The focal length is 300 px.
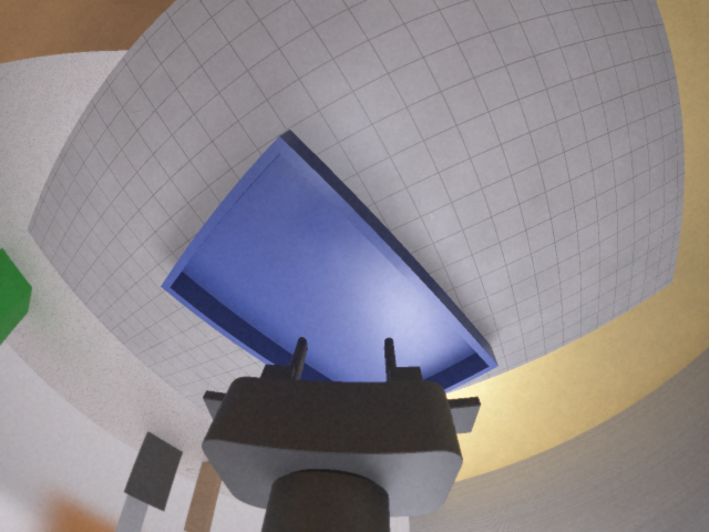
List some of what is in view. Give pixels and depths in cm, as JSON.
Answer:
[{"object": "tray", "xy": [320, 279], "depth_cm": 20.8}]

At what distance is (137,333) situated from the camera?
0.259 m

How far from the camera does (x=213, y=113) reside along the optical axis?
149 millimetres

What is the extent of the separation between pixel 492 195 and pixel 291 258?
5.34 inches

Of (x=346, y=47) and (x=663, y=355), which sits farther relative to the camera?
(x=663, y=355)

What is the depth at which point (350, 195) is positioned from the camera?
168 mm

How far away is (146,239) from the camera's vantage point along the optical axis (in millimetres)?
197

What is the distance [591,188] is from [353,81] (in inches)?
6.80

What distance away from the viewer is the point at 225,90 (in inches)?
5.57

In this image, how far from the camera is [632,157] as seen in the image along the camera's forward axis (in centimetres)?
14.6

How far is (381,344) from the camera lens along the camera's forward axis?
242mm

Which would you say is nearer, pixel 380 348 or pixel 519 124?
pixel 519 124

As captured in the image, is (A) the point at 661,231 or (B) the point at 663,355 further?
(B) the point at 663,355

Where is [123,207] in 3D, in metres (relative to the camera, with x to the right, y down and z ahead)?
(-0.175, -0.044, 0.181)

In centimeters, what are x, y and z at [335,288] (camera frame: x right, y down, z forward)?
(-1.4, 1.6, 21.2)

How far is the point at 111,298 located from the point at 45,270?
191.3 cm

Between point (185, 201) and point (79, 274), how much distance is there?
178 millimetres

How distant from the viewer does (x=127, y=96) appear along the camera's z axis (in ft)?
0.450
